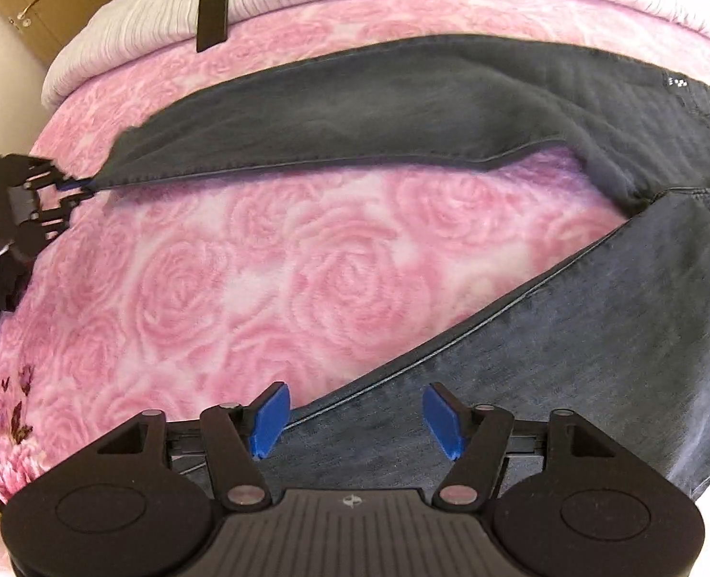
Given pixel (177,353) and pixel (193,68), the farther one from the lens is pixel (193,68).
Given pixel (536,63) and pixel (433,251), the farther one from the lens is pixel (536,63).
Given the pink rose-patterned blanket located at (270,271) and pixel (442,294), the farther one from the lens is the pink rose-patterned blanket located at (270,271).
